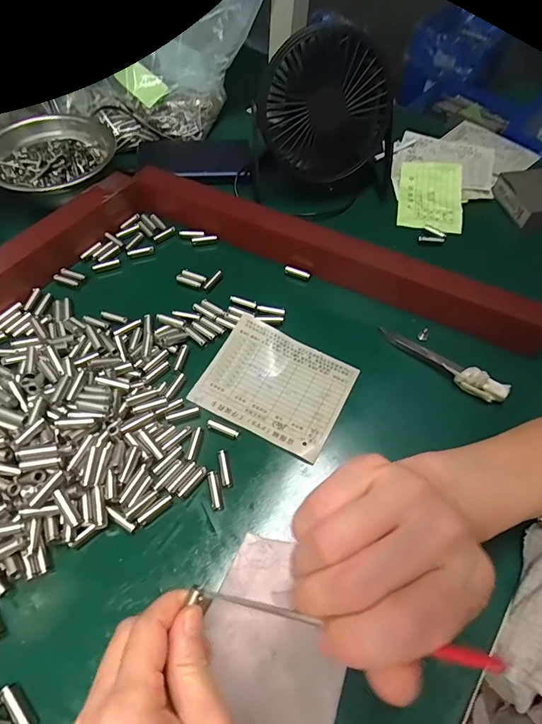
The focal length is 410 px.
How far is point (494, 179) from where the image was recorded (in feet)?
1.486

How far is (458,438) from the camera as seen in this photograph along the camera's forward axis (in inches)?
12.83

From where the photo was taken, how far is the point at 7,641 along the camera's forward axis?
0.235 m

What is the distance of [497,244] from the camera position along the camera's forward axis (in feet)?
1.421

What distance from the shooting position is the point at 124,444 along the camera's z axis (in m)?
0.286

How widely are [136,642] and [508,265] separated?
0.437 metres

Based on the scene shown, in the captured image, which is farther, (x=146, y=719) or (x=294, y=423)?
(x=294, y=423)

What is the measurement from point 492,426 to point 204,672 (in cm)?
25.5

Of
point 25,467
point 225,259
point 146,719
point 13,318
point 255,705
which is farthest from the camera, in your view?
point 225,259

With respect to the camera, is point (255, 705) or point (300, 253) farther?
point (300, 253)

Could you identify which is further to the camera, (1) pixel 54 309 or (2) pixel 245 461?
(1) pixel 54 309

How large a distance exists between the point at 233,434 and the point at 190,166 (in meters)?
0.331

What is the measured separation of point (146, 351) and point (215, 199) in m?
0.170

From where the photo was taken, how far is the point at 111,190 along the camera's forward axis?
15.47 inches

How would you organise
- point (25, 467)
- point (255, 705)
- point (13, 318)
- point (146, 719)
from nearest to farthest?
point (146, 719) → point (255, 705) → point (25, 467) → point (13, 318)

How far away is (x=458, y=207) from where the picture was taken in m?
0.434

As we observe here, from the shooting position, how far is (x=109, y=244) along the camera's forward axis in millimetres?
400

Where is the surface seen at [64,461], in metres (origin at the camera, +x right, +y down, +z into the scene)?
(-0.134, 0.064, 0.268)

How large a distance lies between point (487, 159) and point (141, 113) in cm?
39.9

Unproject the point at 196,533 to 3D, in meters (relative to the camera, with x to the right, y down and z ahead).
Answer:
(-0.048, 0.111, 0.268)

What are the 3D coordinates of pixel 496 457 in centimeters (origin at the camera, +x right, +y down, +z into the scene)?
(12.2, 5.2, 22.4)

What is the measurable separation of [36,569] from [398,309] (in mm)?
331

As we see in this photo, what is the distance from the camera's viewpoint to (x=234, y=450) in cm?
29.7
